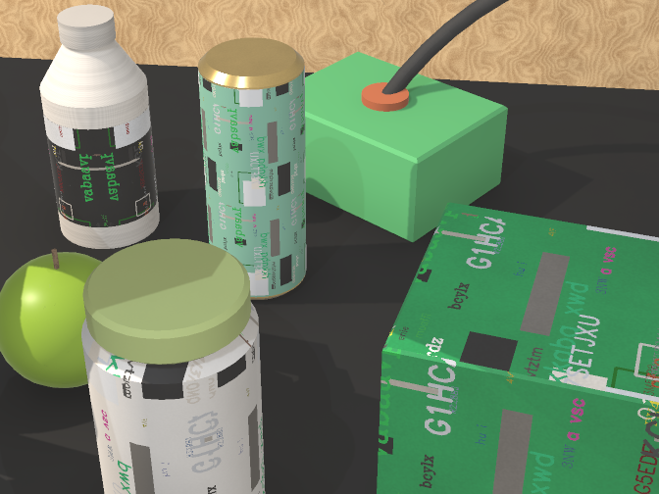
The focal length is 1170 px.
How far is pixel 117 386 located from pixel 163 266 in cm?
4.8

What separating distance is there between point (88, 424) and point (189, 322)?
17.8 cm

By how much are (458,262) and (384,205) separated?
37.2 centimetres

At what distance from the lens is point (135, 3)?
93.9 centimetres

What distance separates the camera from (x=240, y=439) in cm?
43.5

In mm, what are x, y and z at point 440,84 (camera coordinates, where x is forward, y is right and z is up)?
(724, 69, 101)

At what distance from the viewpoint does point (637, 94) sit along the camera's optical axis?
0.839 metres

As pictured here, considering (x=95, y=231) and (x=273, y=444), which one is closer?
(x=273, y=444)

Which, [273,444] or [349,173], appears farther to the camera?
[349,173]

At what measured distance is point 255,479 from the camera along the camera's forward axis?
0.457 metres

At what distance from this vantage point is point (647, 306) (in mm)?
295

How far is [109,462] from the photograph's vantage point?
43.9 centimetres

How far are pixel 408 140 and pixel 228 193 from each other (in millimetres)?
124

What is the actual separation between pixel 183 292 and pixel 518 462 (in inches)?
6.45

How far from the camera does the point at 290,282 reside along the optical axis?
2.075 feet

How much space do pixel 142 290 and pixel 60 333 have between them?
13.8 cm

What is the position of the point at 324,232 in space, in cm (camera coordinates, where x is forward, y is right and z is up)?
(69.0, -0.3, 0.8)

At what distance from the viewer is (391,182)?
66.8cm

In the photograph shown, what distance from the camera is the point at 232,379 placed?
41.6 cm

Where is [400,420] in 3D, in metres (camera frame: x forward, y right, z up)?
(0.291, 0.018, -0.043)
